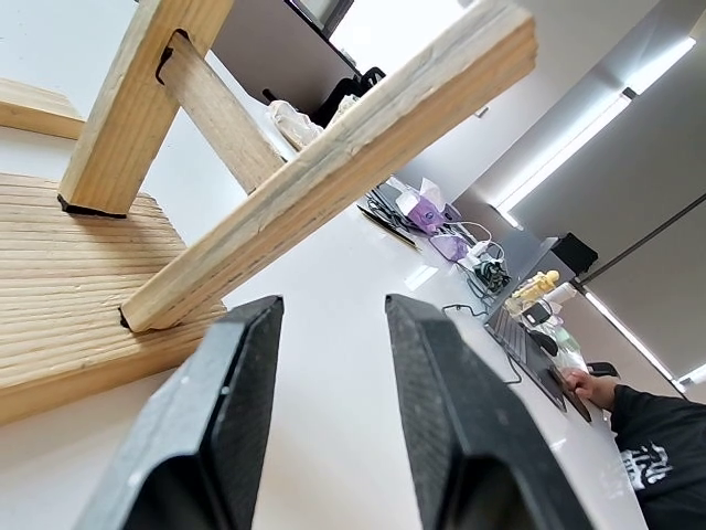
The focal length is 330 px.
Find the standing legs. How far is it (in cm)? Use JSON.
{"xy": [321, 155], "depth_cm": 12.6}
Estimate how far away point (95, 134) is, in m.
0.183
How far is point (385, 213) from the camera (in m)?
0.816
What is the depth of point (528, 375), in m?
0.706
